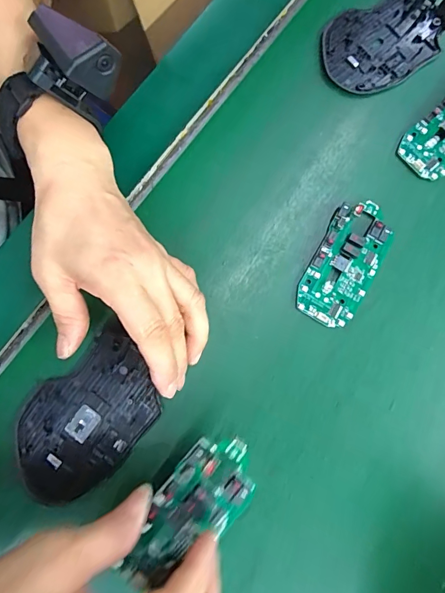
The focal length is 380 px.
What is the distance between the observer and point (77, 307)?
23.5cm

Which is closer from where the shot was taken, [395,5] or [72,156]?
[72,156]

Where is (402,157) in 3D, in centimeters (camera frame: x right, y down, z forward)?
(14.2, -11.2, 29.8)

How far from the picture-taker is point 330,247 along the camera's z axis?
0.284 m

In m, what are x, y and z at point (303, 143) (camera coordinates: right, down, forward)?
(0.064, -0.123, 0.292)

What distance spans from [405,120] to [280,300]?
17.7cm

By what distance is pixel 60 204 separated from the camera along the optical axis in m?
0.209

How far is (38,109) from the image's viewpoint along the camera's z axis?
0.214 meters

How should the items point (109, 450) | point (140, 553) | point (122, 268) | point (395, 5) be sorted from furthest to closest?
point (395, 5)
point (109, 450)
point (140, 553)
point (122, 268)

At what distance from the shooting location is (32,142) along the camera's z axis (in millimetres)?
210

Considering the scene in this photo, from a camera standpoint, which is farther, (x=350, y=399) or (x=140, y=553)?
(x=350, y=399)

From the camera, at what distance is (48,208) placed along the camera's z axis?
208mm

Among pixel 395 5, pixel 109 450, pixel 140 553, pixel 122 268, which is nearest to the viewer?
pixel 122 268

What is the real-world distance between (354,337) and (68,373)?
205mm

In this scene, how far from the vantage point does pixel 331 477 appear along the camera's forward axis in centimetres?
28.4

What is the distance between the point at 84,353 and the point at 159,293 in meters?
0.083

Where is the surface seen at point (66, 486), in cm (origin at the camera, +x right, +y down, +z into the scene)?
(-10.5, 12.4, 26.5)

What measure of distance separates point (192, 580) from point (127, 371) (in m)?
0.120

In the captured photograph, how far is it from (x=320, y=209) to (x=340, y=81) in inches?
4.29

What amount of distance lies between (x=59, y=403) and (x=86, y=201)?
0.142 metres

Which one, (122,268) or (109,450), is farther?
(109,450)

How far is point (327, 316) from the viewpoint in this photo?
0.286m

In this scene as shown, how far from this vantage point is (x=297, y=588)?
27.7 cm
